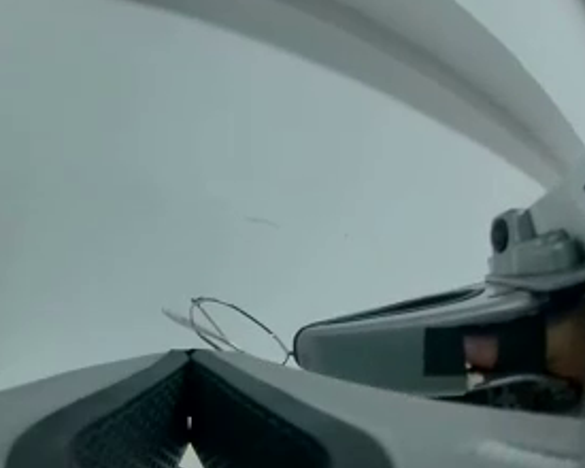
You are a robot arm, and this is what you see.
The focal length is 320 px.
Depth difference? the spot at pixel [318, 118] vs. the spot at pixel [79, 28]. 8.8in
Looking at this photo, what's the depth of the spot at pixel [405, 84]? 26.7in
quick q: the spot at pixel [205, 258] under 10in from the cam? no
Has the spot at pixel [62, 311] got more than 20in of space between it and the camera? no
